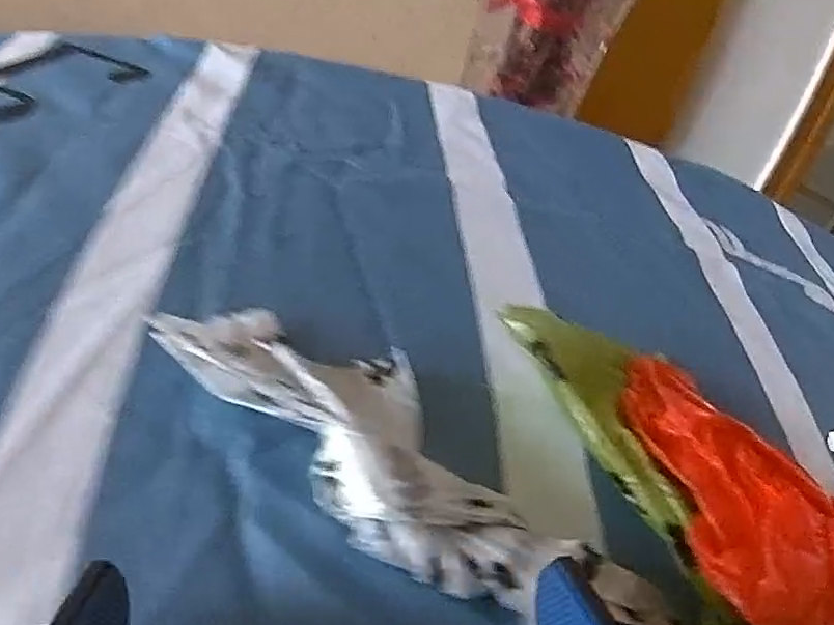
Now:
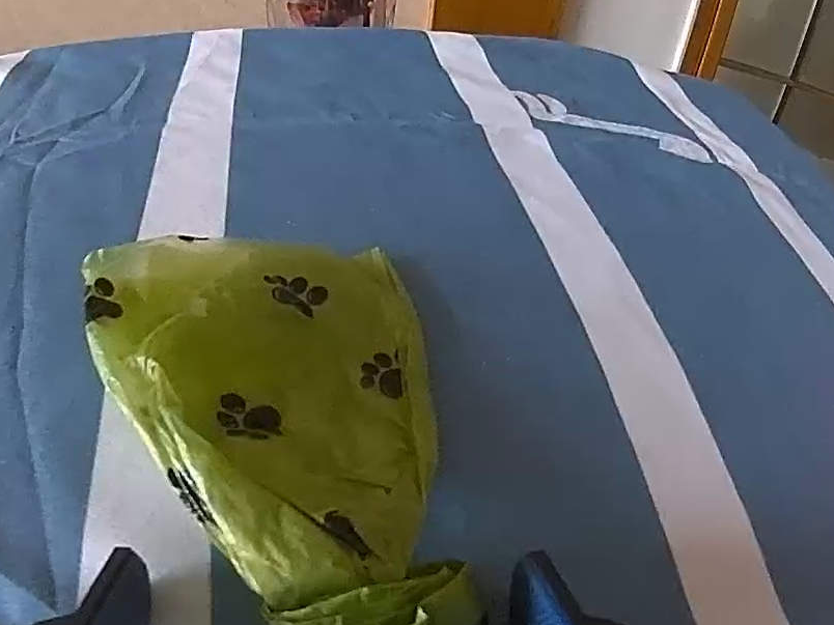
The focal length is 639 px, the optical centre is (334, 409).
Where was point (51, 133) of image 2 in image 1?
[335, 152]
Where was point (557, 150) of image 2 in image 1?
[746, 286]
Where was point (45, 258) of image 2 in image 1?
[386, 285]
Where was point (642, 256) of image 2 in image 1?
[811, 390]
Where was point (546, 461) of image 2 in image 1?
hidden
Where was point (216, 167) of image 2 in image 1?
[513, 238]
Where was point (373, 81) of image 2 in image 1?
[603, 183]
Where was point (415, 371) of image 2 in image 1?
hidden
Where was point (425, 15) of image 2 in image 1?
hidden
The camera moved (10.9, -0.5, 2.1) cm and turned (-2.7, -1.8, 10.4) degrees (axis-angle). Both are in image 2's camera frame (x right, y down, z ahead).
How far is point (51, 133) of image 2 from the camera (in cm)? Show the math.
In image 1: (335, 152)
Lens distortion: too large to triangulate
Depth ~ 23.9 cm
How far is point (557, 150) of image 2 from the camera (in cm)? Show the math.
In image 1: (746, 286)
Lens distortion: too large to triangulate
Depth ~ 24.3 cm
